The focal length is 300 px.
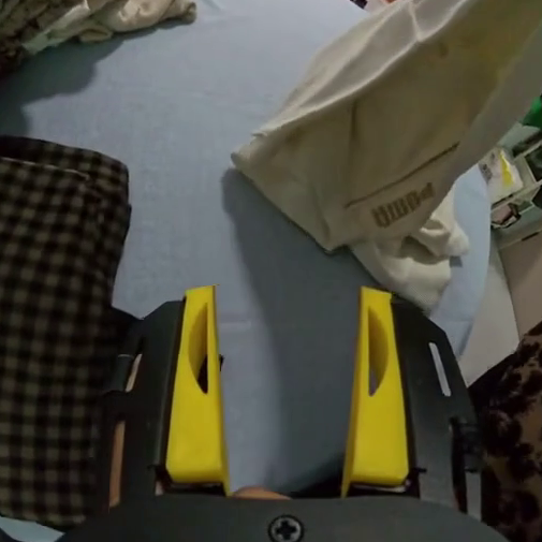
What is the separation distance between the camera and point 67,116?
0.327m

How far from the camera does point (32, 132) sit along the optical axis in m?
0.304

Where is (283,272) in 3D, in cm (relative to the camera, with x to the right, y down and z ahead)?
(1.5, 0.1, 36.3)

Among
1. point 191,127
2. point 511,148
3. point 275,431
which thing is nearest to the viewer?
point 275,431

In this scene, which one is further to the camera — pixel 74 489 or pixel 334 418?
pixel 334 418

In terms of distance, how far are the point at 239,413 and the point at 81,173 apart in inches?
11.21

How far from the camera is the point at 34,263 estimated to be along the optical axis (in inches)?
8.13

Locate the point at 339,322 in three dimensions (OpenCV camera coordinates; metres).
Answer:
(0.086, 0.064, 0.368)

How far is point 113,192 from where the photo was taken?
28.0cm

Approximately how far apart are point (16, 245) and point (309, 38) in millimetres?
709

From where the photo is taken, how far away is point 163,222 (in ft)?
1.077

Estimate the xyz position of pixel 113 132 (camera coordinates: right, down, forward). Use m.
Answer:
(-0.203, -0.180, 0.342)

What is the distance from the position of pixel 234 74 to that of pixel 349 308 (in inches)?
16.38

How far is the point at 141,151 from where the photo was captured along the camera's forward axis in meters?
0.347

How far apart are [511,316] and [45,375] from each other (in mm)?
2933

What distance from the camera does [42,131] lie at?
30.9 cm

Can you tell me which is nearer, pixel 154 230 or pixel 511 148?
pixel 154 230

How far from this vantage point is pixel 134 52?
0.402 meters

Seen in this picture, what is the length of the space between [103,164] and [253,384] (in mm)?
279

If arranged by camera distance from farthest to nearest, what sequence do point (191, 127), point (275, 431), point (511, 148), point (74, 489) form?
point (511, 148) > point (191, 127) > point (275, 431) > point (74, 489)

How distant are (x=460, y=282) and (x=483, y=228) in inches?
7.61

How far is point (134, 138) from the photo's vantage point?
349 mm

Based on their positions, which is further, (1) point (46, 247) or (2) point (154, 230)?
(2) point (154, 230)
